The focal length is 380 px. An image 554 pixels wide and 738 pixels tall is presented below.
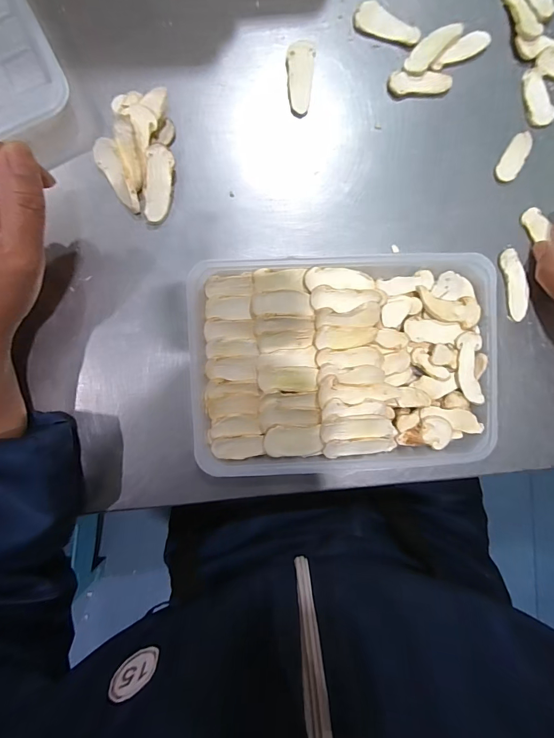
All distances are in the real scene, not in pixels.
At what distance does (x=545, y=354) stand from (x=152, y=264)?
0.334 m

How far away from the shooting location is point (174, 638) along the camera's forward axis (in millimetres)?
234

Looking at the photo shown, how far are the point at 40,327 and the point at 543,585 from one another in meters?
1.404

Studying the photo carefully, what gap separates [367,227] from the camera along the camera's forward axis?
30.4cm

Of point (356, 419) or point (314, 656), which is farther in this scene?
point (356, 419)

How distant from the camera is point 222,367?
0.278m

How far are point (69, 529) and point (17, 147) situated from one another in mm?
260

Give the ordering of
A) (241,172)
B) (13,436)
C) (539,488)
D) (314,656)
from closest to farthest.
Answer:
(314,656) < (13,436) < (241,172) < (539,488)

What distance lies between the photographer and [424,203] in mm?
304

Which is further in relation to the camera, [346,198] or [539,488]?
[539,488]

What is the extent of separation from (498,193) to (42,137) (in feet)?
1.201

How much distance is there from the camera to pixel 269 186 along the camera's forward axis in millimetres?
297

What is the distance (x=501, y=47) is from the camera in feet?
1.002

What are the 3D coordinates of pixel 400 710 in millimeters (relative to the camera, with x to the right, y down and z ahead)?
(59, 165, 181)

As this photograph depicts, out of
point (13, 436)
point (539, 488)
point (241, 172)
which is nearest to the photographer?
point (13, 436)

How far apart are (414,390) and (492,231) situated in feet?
0.488

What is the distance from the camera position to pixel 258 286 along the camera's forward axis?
277 mm

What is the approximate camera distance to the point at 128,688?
0.213 metres

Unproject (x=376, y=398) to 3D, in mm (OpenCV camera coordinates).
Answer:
(76, 23, 287)

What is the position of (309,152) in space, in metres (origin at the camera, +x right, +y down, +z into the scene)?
(0.026, -0.172, 0.299)

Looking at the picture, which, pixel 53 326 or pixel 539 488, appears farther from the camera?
pixel 539 488

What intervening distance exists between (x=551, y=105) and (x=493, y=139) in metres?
0.052

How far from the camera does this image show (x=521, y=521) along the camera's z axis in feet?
3.728
